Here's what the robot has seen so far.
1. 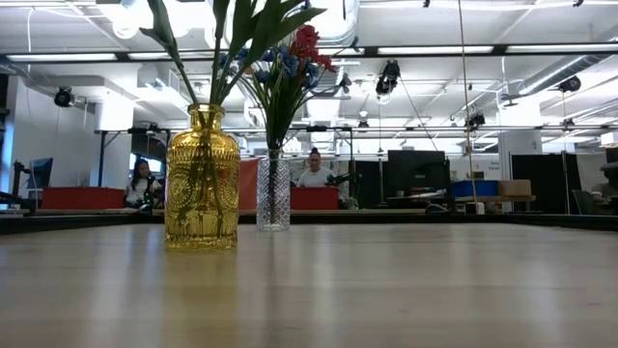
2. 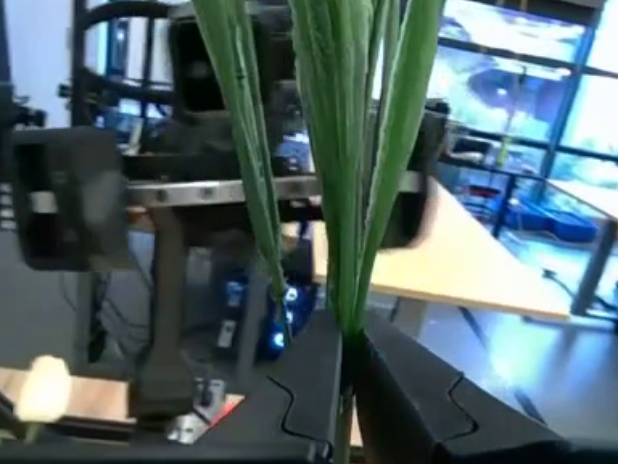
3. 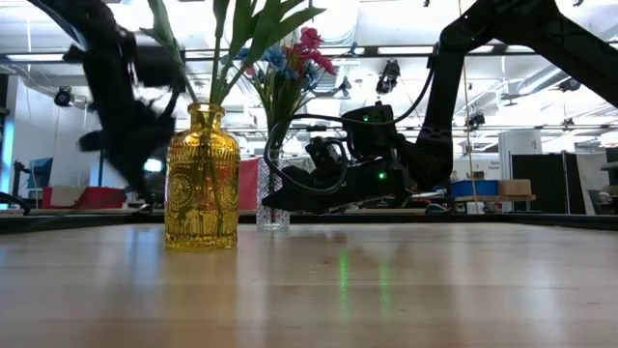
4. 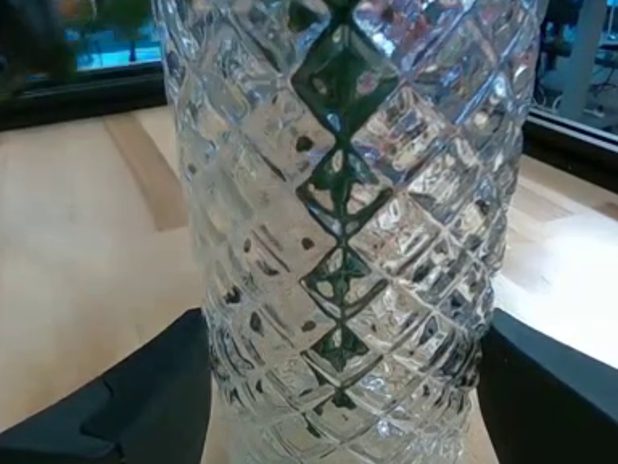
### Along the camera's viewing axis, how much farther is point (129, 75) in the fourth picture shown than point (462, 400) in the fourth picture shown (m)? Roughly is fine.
0.3 meters

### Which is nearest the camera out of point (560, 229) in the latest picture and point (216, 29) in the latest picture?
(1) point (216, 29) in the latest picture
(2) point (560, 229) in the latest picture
1

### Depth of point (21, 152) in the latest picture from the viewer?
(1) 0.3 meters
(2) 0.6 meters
1

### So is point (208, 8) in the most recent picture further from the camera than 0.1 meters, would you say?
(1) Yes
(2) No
2

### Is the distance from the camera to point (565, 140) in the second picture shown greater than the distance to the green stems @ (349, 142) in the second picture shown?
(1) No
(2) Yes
2

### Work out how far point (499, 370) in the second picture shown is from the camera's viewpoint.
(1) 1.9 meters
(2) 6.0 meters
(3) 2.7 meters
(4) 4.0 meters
3

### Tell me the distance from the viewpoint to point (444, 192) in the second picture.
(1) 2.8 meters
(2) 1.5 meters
1

